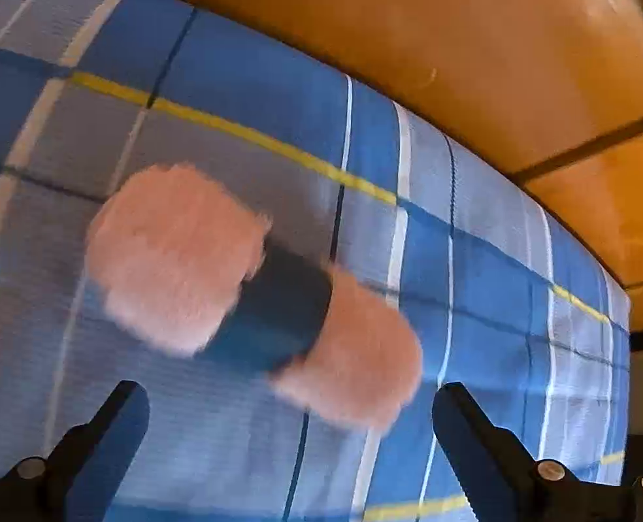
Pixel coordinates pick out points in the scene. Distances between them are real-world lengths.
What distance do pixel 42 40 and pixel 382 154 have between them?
17.1cm

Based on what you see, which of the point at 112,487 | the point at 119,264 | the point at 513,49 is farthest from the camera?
the point at 513,49

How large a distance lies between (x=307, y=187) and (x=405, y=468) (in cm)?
13.7

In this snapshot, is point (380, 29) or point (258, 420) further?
point (380, 29)

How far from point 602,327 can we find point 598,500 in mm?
370

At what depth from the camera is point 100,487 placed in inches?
2.70

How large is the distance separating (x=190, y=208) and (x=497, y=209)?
0.708 ft

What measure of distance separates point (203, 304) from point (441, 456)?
0.494ft

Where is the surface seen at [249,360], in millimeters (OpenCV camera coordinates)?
(-21, 29, 115)

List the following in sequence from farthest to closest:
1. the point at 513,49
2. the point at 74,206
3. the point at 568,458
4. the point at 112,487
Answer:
the point at 568,458, the point at 513,49, the point at 74,206, the point at 112,487

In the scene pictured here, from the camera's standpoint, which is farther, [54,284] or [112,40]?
[112,40]

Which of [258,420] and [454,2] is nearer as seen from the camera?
[258,420]

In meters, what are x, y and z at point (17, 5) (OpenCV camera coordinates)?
(-0.130, -0.116, 0.111)

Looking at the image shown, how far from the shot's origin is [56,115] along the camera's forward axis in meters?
0.118

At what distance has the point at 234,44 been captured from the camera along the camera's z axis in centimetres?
16.8

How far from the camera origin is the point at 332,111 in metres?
0.190

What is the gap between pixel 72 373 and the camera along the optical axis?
0.107 metres

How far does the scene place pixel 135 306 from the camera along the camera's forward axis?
99mm

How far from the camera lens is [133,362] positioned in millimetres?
119

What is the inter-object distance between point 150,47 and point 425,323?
181mm

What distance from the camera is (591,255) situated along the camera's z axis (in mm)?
360

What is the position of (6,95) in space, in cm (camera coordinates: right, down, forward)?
(-11.7, -6.4, 10.7)

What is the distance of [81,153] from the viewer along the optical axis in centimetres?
12.2
